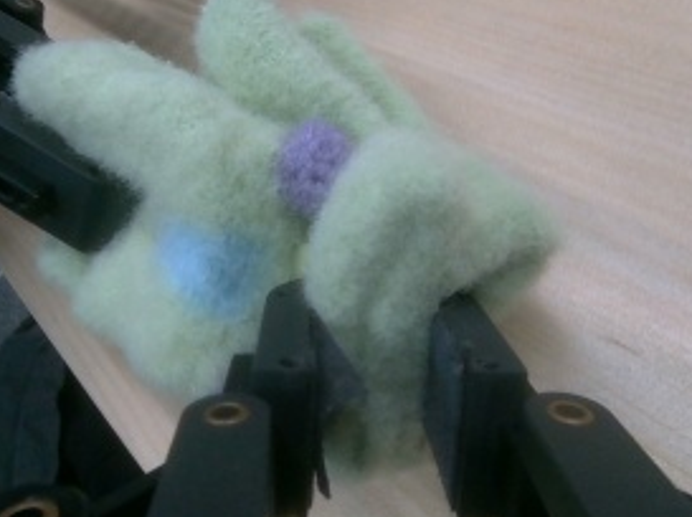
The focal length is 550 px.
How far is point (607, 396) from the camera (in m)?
0.110
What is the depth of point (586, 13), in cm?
14.8
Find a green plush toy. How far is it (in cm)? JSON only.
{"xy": [292, 171], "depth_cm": 9.2}
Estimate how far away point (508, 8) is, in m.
0.160
